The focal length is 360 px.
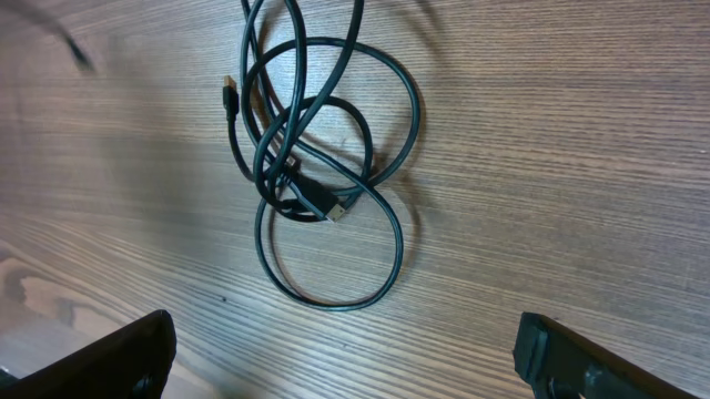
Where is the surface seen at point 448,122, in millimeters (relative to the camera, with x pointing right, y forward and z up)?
(66, 243, 51)

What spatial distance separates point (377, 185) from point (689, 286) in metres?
0.194

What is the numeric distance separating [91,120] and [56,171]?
10.4 cm

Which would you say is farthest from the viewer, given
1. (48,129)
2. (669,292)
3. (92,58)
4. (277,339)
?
(48,129)

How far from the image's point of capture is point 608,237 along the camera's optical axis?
214 mm

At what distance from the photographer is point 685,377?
0.209m

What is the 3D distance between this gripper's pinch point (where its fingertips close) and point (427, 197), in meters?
0.174

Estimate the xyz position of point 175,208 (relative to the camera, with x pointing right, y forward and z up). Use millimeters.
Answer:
(-179, 365, -11)

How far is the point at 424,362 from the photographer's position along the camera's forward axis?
27.7 cm

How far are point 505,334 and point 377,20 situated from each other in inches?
9.32

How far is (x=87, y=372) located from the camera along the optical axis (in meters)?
0.063

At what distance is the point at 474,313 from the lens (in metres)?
0.255

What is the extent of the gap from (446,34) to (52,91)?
1.510 ft

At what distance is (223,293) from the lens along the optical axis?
0.355 meters

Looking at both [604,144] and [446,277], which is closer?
[604,144]

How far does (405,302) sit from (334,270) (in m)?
0.063

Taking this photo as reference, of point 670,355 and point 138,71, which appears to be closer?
point 670,355

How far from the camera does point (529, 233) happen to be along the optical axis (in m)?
0.232

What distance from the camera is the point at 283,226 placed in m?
0.313

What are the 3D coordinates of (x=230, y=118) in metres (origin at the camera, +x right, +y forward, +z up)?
(-0.105, 0.310, 0.070)

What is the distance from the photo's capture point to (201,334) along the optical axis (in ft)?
1.242

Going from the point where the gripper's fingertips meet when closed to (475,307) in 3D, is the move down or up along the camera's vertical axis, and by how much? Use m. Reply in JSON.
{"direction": "down", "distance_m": 0.042}

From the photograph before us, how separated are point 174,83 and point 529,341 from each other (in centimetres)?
36.1

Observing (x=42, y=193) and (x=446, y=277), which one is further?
(x=42, y=193)

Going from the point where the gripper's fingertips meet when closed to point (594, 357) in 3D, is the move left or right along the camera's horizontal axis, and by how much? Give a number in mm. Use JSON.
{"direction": "right", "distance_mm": 47}

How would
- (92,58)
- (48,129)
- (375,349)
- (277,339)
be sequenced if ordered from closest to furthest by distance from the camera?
1. (375,349)
2. (277,339)
3. (92,58)
4. (48,129)

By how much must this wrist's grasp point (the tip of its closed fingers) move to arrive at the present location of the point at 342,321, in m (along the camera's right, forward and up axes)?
(-0.008, 0.208, -0.069)
